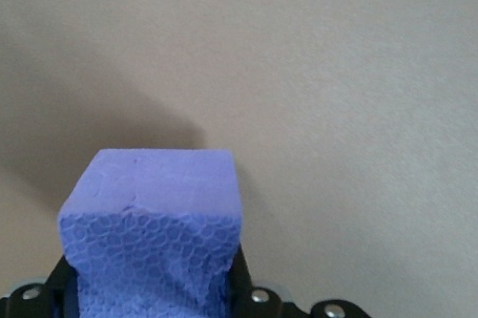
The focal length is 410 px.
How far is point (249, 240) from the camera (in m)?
0.214
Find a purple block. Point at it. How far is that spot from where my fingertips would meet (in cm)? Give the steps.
Where the fingertips would meet: at (156, 272), depth ≈ 16.4 cm
Purple block: at (149, 221), depth ≈ 12.7 cm
Ahead = object depth − fingertip depth = 12.7 − 16.4 = -3.7 cm
Right of the fingertips ≈ 0.0 cm
Down from the fingertips ≈ -3.0 cm
Straight-line distance = √(ahead² + right² + down²) = √((-3.7)² + 0.0² + (-3.0)²) = 4.8 cm
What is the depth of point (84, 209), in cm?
12.8
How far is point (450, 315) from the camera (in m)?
0.220
